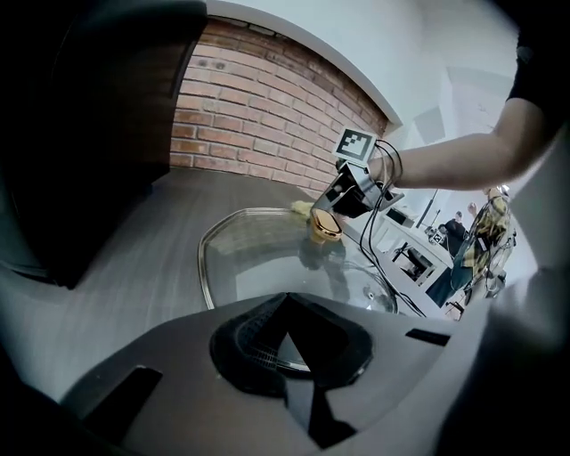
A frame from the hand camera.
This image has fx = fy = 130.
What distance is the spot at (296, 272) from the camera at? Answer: 17.6 centimetres
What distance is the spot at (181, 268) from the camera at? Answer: 12.4 centimetres
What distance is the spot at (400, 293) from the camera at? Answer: 18.3 centimetres
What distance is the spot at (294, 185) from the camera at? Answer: 69.6 centimetres
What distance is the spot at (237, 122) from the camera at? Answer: 45.3 centimetres
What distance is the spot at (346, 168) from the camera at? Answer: 21.6 centimetres
